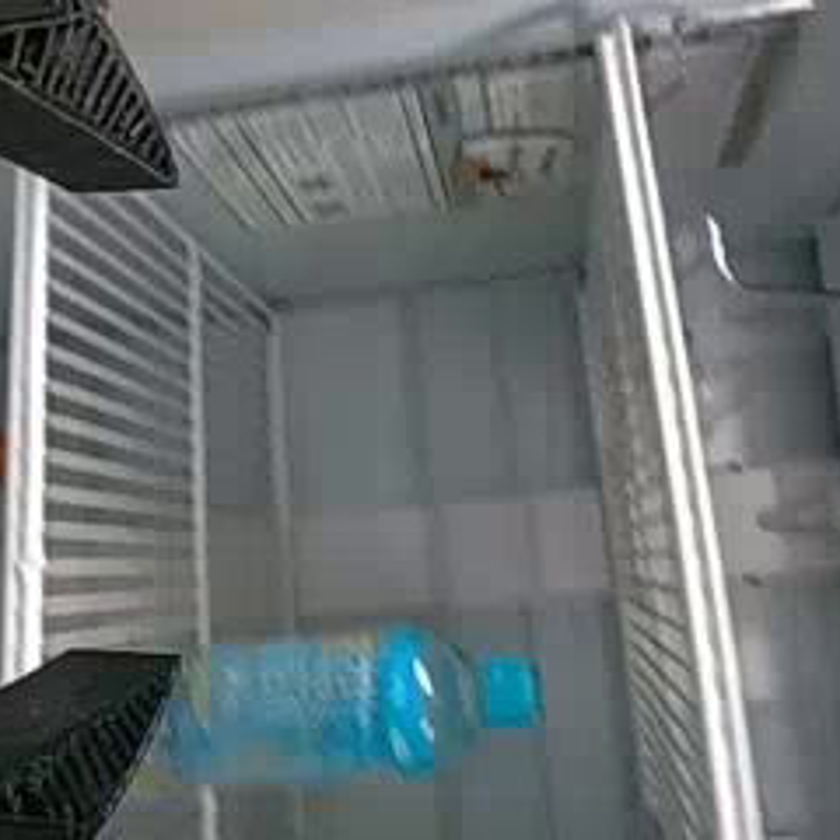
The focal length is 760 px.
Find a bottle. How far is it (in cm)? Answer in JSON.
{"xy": [330, 708], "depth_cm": 32.4}
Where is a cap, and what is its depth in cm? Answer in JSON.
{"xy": [505, 673], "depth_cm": 34.0}
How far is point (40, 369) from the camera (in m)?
0.344
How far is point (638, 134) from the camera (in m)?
0.322
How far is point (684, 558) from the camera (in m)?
0.289
